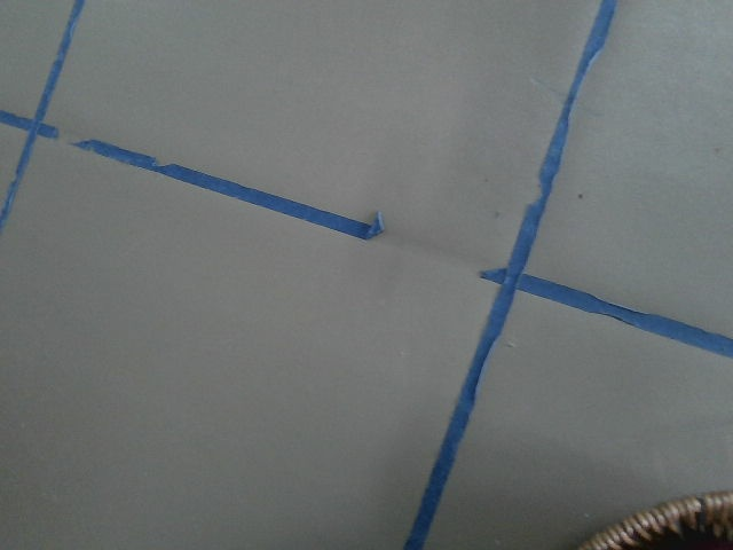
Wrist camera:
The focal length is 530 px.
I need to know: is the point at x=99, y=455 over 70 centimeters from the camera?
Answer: No
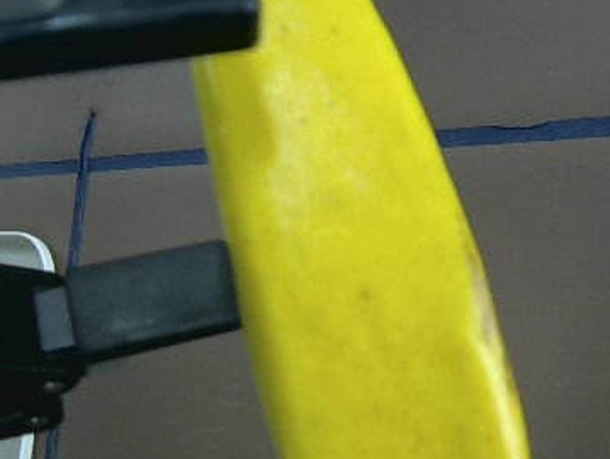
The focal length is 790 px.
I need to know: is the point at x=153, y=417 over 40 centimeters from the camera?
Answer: Yes
